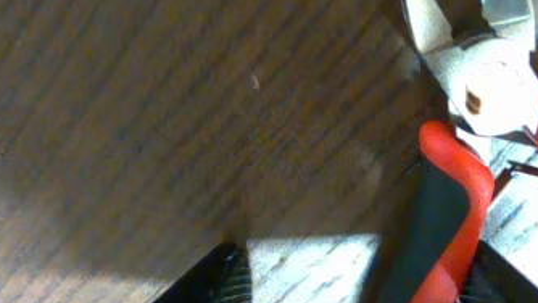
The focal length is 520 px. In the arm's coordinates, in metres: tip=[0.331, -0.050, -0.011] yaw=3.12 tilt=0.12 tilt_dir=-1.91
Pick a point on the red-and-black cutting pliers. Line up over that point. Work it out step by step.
Red-and-black cutting pliers: at (513, 103)
Spot straight below the gripper: (343, 272)
Offset right in the image: about 0.025 m
Offset up in the image: about 0.037 m
Image right, in the arm's axes = (cos(yaw), sin(yaw)) = (cos(3.12), sin(3.12)) = (-1.000, 0.022)
Image up, in the arm's axes = (-sin(yaw), cos(yaw)) = (-0.022, -1.000)
Move = offset right * image right + offset up * image up = 0.025 * (-1.000, 0.022) + 0.037 * (-0.022, -1.000) = (-0.026, -0.036) m
New position = tip + move = (0.331, -0.050) + (-0.026, -0.036) = (0.305, -0.086) m
Distance to move = sqrt((-0.026)^2 + (-0.036)^2) = 0.044 m
Lined up before the move (within 0.02 m)? 0.044 >= 0.02, so no
